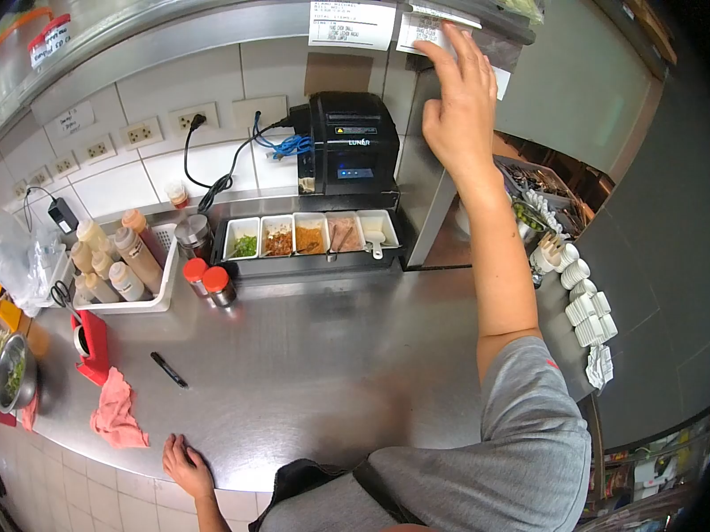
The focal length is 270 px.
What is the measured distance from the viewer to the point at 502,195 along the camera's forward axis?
24.9 cm

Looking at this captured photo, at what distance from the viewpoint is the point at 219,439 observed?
1.424 ft

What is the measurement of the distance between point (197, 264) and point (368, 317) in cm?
44.7

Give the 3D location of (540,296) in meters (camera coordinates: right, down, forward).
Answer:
(0.707, 0.105, 0.861)

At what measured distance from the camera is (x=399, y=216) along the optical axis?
2.440 ft

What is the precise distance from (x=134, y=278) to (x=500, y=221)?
0.73 m

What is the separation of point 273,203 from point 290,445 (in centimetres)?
63.5

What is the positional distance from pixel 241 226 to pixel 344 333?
15.67 inches

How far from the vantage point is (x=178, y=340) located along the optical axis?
1.853ft

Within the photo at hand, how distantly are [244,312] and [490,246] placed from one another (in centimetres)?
57.5

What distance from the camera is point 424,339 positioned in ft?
2.09

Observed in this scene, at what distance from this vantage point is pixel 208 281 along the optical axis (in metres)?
0.59

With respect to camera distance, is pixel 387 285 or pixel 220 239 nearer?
pixel 220 239

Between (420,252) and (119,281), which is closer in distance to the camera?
(119,281)

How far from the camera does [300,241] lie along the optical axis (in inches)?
28.82

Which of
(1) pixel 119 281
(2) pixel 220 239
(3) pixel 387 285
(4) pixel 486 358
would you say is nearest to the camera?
(4) pixel 486 358

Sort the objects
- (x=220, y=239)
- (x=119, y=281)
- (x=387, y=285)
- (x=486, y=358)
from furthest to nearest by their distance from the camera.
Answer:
(x=387, y=285) → (x=220, y=239) → (x=119, y=281) → (x=486, y=358)

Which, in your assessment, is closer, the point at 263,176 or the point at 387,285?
the point at 263,176

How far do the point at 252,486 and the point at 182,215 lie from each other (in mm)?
718

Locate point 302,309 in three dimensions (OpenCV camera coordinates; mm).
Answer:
(-128, 106, 656)

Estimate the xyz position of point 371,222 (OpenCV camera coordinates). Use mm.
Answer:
(49, -127, 788)

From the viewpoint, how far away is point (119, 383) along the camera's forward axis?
433 millimetres

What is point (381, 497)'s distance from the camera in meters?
0.20
